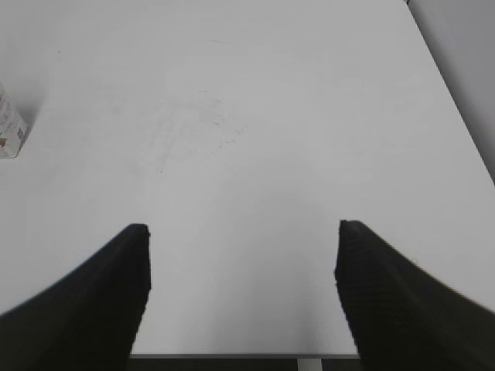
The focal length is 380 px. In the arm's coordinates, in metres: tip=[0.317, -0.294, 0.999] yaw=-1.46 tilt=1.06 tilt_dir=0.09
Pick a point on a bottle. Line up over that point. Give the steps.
Bottle: at (11, 131)
Going straight down, the gripper lands: below the picture
Error right in the picture ≈ -0.250 m
Error up in the picture ≈ 0.244 m
Picture right, in the arm's axes = (cos(yaw), sin(yaw)) = (cos(-1.46), sin(-1.46)) = (0.111, -0.994)
Picture up, in the arm's axes = (-sin(yaw), cos(yaw)) = (0.994, 0.111)
Move = error right · picture right + error up · picture up = -0.250 · (0.111, -0.994) + 0.244 · (0.994, 0.111) = (0.215, 0.276) m
Target = tip + move = (0.317, -0.294) + (0.215, 0.276) = (0.532, -0.018) m
Distance to move = √(0.215² + 0.276²) = 0.350 m
Already lined up (within 0.02 m)? 0.350 ≥ 0.02, so no
